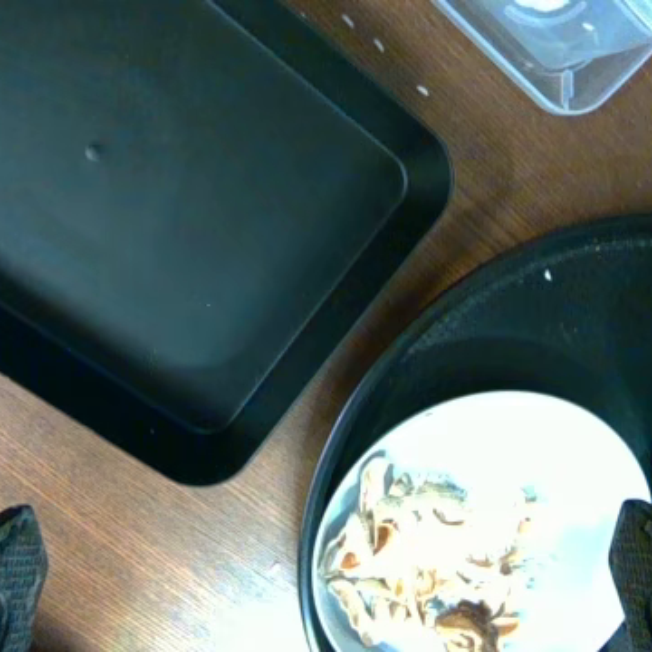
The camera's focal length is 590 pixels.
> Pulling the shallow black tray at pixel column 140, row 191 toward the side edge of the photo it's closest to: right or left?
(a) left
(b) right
a
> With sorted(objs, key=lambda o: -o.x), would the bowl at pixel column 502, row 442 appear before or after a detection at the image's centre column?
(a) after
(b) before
b
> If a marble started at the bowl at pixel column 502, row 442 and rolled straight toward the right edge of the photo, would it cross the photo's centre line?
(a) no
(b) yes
a
